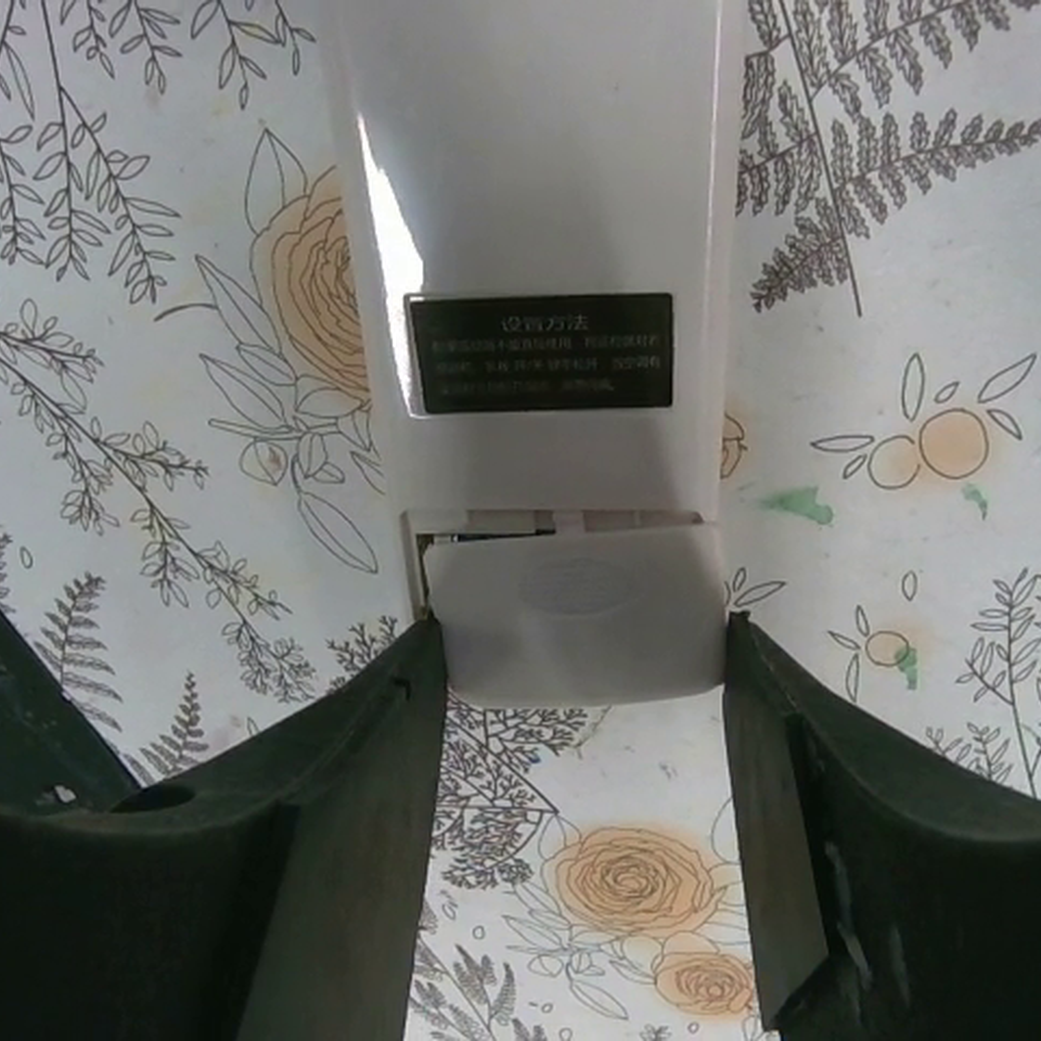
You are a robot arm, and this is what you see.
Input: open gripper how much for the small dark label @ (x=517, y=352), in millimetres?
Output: 15 millimetres.
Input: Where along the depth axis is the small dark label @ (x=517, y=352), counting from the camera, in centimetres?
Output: 11.7 centimetres.
